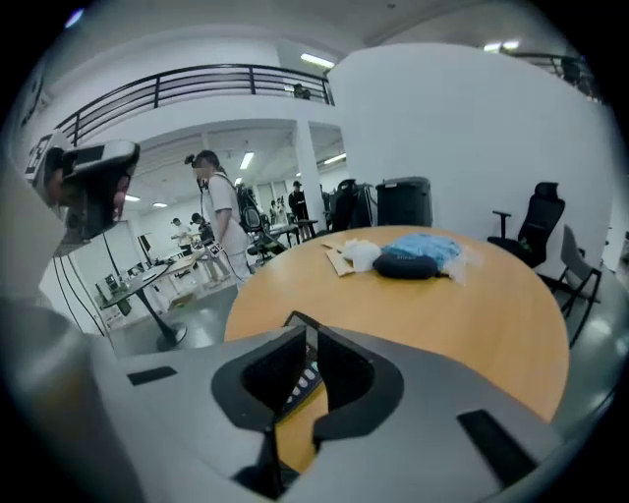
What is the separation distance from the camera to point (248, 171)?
4.138m

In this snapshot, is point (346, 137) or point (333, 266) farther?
point (346, 137)

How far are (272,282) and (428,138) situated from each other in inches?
89.80

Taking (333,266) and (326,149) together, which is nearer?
(333,266)

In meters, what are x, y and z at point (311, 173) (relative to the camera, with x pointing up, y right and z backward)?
(1.251, -0.030, -2.196)

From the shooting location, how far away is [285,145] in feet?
9.982

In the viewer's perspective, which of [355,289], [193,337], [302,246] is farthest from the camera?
[193,337]

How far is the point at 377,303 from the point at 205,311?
6.914 ft

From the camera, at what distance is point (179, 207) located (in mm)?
3668

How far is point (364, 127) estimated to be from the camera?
1.867 metres

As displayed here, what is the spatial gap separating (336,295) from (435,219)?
202.8 cm

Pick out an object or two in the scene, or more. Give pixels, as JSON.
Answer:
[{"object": "calculator", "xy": [306, 379]}]

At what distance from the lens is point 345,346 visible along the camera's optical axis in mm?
89

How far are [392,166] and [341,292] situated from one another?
223.4 centimetres

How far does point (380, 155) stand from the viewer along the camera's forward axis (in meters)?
1.870

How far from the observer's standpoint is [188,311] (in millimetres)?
1617

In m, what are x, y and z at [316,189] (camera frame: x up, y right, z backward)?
(1.028, 0.066, -2.312)

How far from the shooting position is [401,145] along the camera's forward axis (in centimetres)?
157.2
